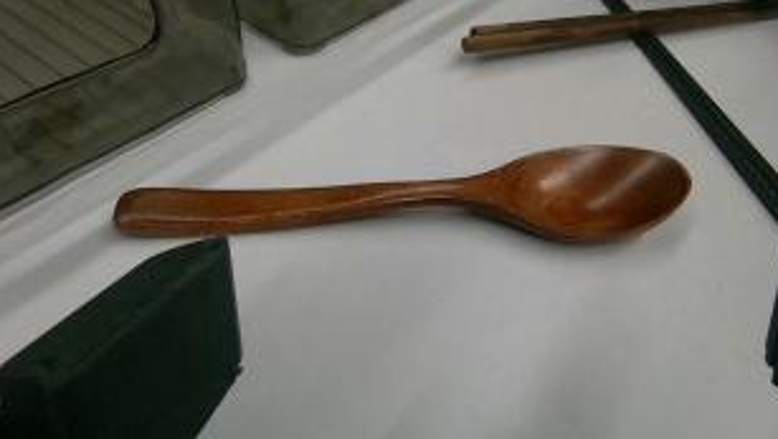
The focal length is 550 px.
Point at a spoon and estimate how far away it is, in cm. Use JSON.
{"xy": [586, 194], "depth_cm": 18.9}
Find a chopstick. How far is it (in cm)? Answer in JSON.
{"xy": [495, 36], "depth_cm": 24.3}
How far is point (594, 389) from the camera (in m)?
0.154
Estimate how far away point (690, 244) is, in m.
0.194
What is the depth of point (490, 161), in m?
0.209
